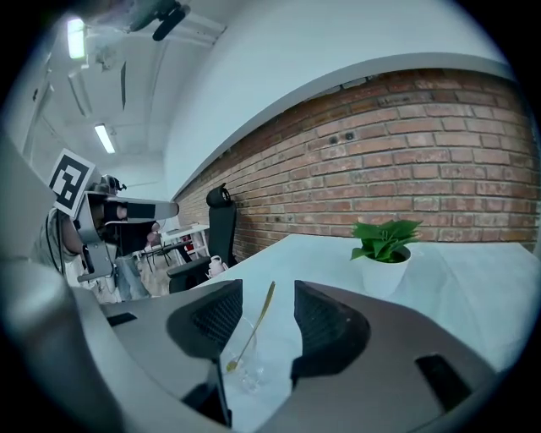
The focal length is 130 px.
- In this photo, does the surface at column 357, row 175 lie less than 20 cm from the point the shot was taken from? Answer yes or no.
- No.
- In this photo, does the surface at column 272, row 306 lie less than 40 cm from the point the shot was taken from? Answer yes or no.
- Yes.
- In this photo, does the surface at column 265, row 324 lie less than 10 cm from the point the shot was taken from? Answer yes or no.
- No.
